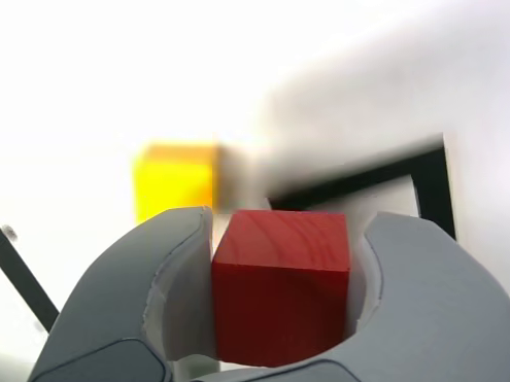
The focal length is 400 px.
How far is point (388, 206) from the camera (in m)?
0.231
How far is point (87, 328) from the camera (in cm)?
7.9
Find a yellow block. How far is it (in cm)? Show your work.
Position in the image: (174, 174)
Edges: (135, 183), (216, 183)
Size in the image = 216 - 135 = 81 px
True size ≈ 3.9 cm
Distance = focal length × true size / size in the image = 400 × 3.9 / 81 = 19.3 cm
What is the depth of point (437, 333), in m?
0.066
